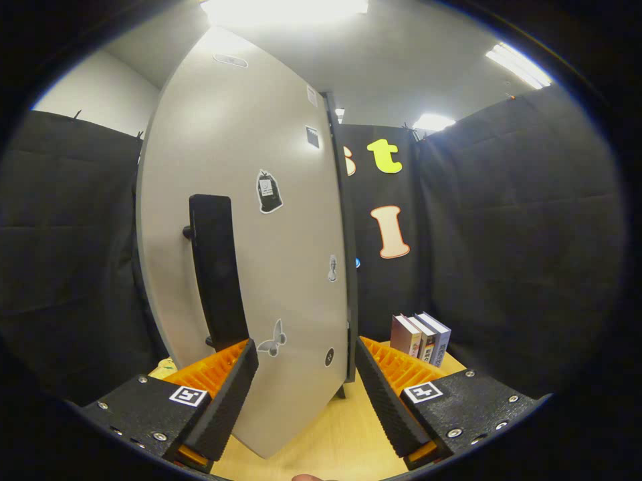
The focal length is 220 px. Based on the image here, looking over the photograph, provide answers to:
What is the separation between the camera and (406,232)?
45.68 inches

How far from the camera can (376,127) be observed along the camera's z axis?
1213 mm

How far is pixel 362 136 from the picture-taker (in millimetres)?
1197

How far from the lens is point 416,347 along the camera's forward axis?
536 millimetres

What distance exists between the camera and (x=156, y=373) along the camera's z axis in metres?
0.420

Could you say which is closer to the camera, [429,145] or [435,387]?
[435,387]

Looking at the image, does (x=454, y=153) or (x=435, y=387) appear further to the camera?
(x=454, y=153)

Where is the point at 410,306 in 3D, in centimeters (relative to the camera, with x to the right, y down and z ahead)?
(51.2, 42.2, 112.3)

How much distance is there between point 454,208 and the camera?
1003 millimetres

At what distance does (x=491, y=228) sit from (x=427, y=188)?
0.501 metres

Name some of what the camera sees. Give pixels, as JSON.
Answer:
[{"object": "wooden table", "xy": [336, 433]}, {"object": "grey cabinet door", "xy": [249, 200]}]

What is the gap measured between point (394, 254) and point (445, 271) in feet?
1.011

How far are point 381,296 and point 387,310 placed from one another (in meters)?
0.099

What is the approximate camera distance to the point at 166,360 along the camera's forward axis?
51.5 cm

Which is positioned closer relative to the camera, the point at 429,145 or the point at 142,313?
the point at 142,313

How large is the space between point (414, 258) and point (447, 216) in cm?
32.2

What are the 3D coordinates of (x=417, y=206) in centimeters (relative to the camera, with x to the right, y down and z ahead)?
(56.7, -23.4, 118.7)

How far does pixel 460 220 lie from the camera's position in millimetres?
968
